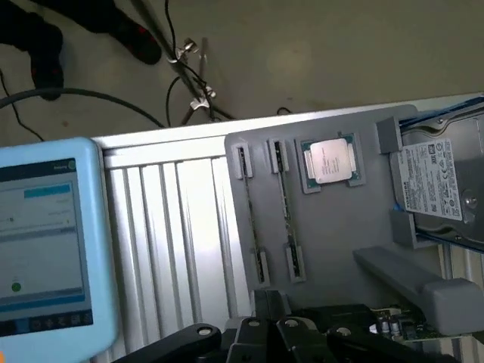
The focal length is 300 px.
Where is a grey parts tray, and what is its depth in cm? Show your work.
Pixel: (338, 218)
Edges: (238, 229), (393, 205)
Size in the image = √((393 − 238)² + (229 − 205)²) = 157 px
True size ≈ 16.6 cm
Depth = focal length × true size ÷ size in the image = 300 × 16.6 ÷ 157 = 31.7 cm
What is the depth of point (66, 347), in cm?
28.0
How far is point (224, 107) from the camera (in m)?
1.141
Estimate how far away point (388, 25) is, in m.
1.145
